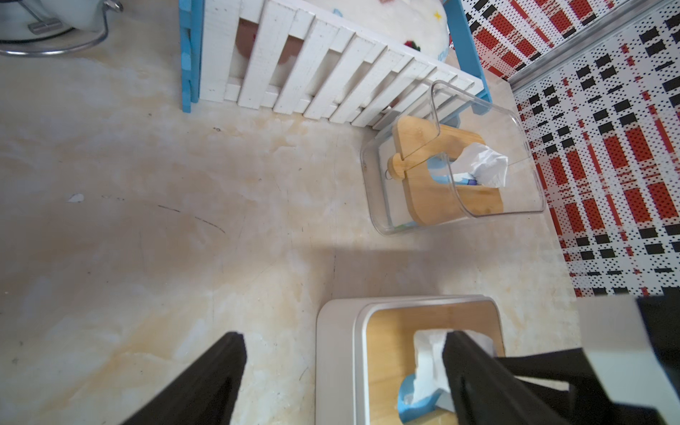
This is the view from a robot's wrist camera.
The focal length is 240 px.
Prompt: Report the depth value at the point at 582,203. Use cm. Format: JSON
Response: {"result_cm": 57.0}

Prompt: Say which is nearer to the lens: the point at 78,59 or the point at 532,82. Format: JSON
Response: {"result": "point at 78,59"}

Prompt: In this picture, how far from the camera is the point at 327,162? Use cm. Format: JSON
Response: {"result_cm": 26.0}

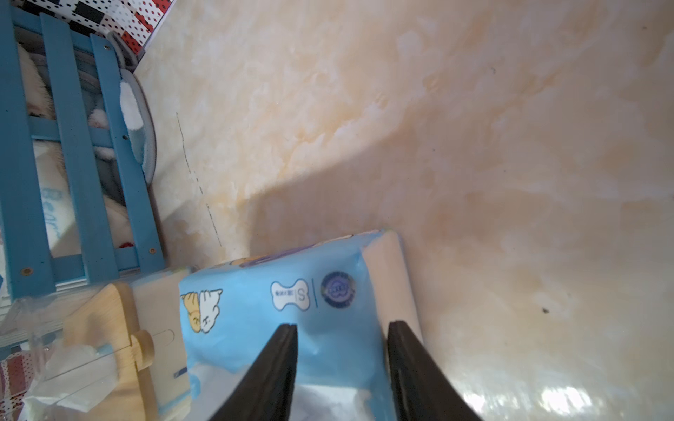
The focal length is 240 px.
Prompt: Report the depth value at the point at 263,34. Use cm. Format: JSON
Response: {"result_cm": 19.3}

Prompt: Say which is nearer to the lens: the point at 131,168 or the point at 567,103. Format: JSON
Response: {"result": "point at 567,103"}

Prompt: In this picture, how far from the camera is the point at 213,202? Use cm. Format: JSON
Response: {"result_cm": 22.8}

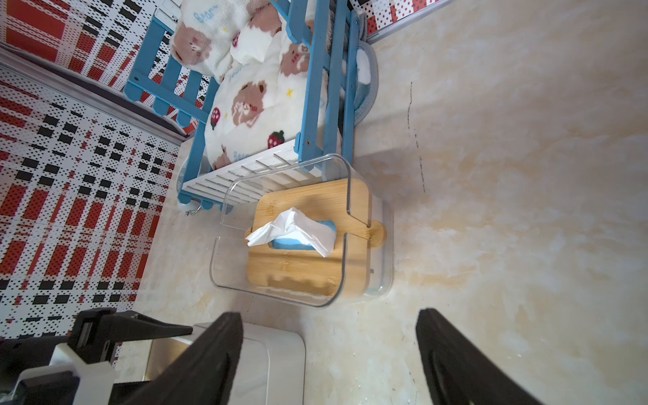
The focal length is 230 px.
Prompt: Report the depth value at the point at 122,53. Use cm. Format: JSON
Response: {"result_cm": 53.3}

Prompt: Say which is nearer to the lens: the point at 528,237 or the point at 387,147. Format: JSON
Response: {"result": "point at 528,237"}

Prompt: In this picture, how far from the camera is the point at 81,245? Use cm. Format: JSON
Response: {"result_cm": 60.9}

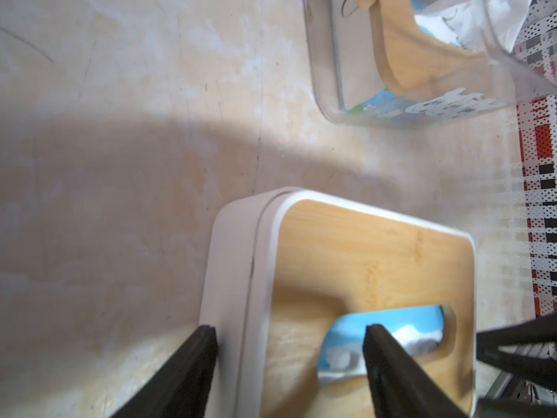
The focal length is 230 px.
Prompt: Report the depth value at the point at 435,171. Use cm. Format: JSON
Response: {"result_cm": 27.3}

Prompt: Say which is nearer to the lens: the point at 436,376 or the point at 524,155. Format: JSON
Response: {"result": "point at 436,376"}

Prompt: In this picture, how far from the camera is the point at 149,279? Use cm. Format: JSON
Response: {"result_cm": 12.2}

